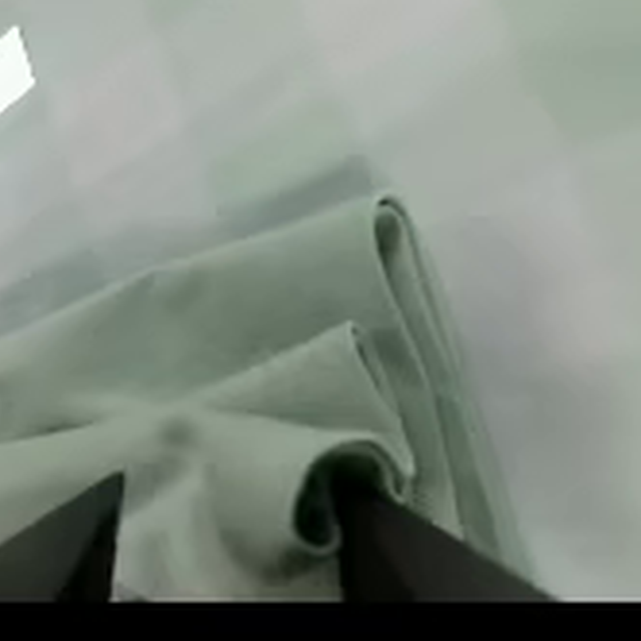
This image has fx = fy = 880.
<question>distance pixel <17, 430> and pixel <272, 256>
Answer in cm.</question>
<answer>About 7.9 centimetres.</answer>
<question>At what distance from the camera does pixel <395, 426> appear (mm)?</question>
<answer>About 173 millimetres.</answer>
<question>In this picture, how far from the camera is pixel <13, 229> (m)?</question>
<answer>About 0.241 metres.</answer>
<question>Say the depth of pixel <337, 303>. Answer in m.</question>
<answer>About 0.179 metres.</answer>
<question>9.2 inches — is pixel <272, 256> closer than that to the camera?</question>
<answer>Yes.</answer>
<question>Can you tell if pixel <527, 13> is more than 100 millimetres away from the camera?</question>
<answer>Yes.</answer>
